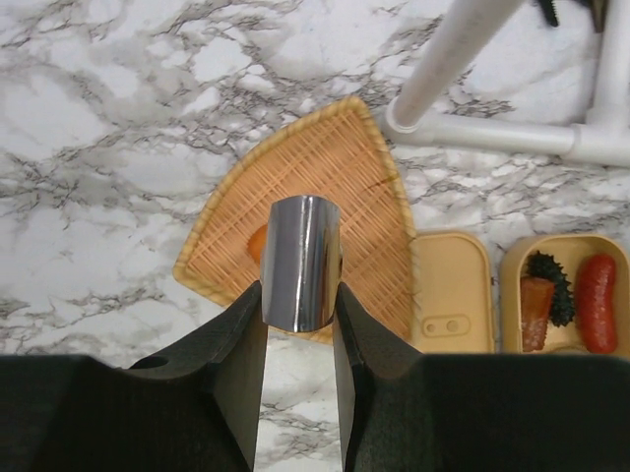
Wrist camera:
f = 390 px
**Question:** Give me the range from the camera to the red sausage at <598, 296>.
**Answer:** ~35.1 centimeters

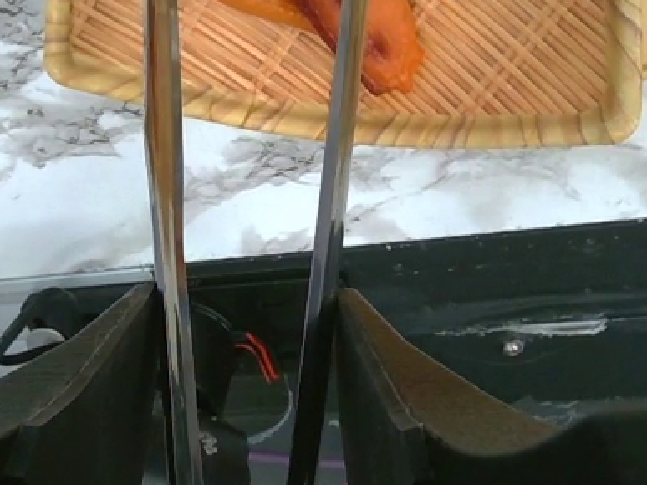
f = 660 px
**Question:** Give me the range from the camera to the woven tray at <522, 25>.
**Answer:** ~25.0 centimeters

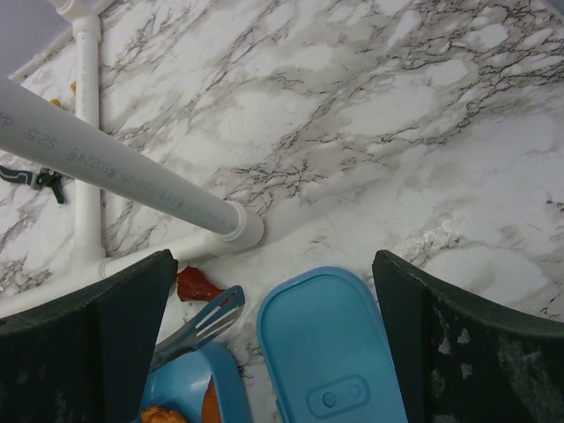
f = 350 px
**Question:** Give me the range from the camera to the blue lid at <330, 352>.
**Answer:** ~26.4 centimeters

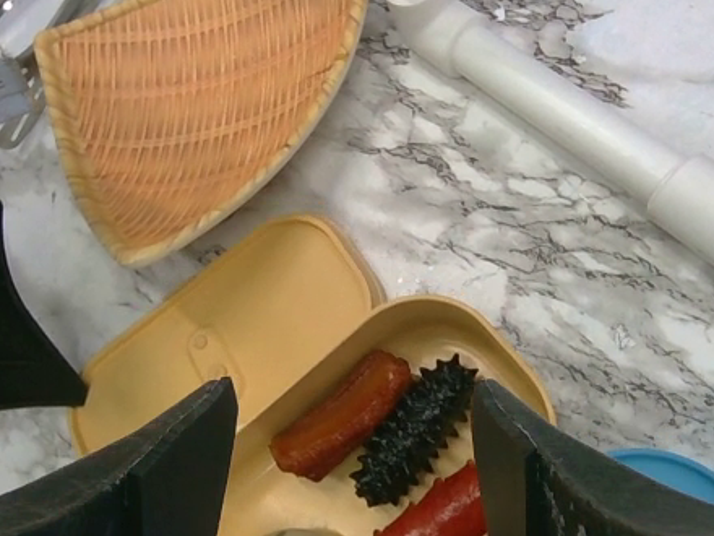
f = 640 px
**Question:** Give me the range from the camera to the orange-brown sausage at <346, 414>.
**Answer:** ~27.1 centimeters

